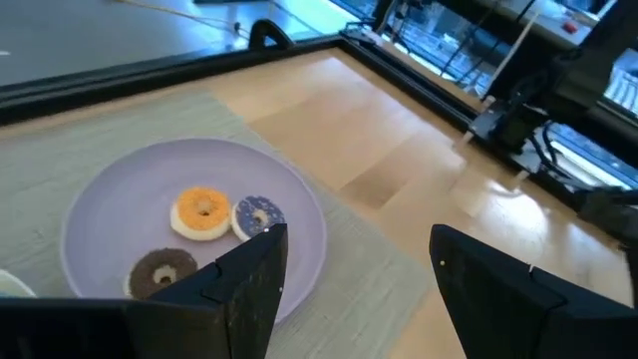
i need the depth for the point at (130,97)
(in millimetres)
367 millimetres
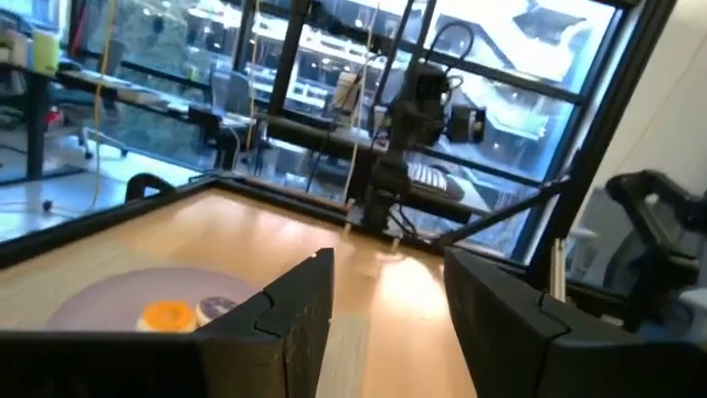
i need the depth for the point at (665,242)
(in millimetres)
757 millimetres
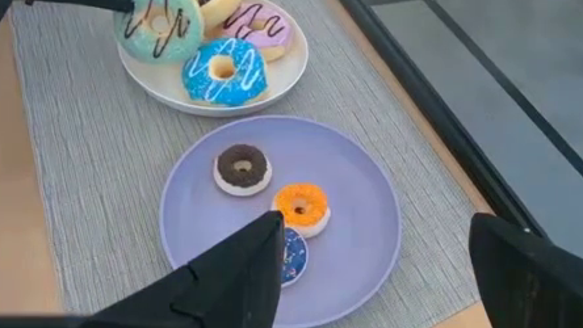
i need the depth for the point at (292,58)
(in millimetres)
482 millimetres
